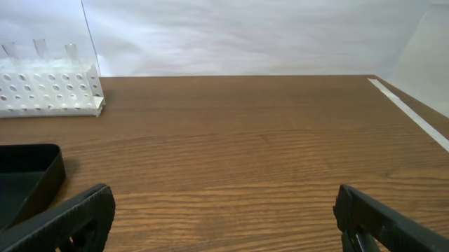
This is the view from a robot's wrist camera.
**would 10 centimetres of forward travel leave the gripper short of the white perforated plastic test-tube rack near (49, 87)
Answer yes or no.**
Yes

**Estimate how far the white perforated plastic test-tube rack near (49, 87) sits to the left or right of the gripper tips. I need it in cm.**
Left: 32.2 centimetres

